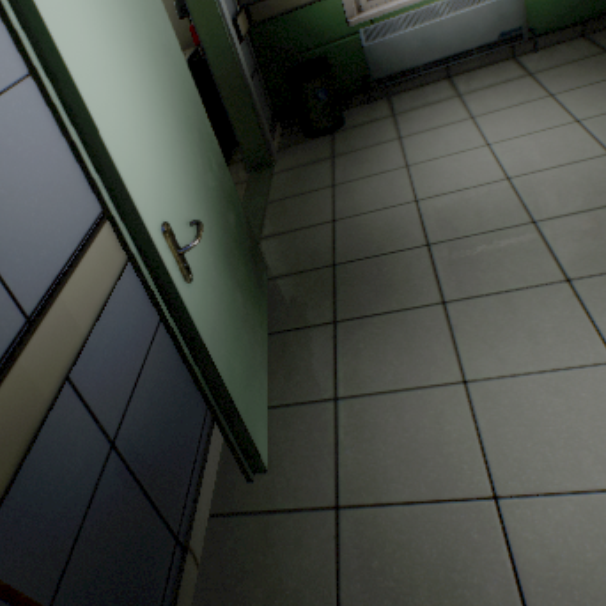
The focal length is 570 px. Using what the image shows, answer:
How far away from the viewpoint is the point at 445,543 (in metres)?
1.90

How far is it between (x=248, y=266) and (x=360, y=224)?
95 cm

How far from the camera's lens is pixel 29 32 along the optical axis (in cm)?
123

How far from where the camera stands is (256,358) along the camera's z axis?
8.18 ft

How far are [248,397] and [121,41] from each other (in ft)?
4.49

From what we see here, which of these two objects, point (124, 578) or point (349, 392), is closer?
point (124, 578)

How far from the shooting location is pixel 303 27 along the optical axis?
4.76 meters

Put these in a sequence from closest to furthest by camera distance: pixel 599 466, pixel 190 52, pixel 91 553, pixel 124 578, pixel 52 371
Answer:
1. pixel 52 371
2. pixel 91 553
3. pixel 124 578
4. pixel 599 466
5. pixel 190 52

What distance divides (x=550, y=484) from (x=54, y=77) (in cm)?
188

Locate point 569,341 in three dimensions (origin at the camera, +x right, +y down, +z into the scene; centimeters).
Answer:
(98, 13, 240)

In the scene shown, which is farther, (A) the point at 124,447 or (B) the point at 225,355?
(B) the point at 225,355

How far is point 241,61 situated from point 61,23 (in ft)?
10.1

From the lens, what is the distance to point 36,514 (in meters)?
1.28

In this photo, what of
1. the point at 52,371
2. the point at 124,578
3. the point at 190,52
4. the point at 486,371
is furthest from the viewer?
the point at 190,52

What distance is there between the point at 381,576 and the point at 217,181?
172cm

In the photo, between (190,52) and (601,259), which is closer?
(601,259)

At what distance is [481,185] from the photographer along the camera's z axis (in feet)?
11.4

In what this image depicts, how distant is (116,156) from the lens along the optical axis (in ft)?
4.82

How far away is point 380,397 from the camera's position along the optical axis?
241cm

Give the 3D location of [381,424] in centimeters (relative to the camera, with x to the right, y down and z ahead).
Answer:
(27, 45, 231)

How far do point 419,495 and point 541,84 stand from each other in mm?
3454

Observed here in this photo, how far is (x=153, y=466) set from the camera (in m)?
1.86

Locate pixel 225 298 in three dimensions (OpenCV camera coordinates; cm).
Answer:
(-32, -2, 225)
